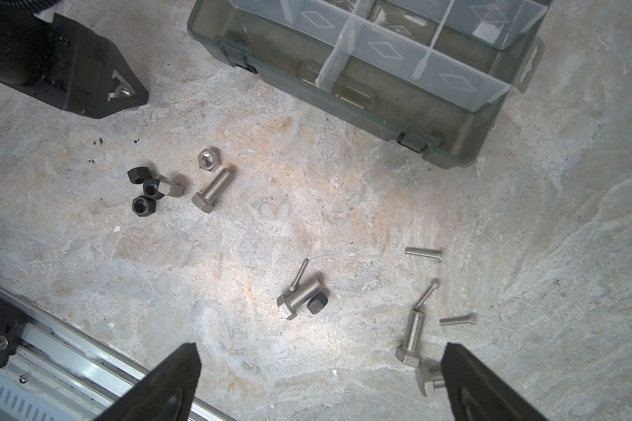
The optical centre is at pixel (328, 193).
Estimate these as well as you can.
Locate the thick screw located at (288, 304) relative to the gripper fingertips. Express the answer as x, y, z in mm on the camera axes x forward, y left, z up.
(171, 32, -38)
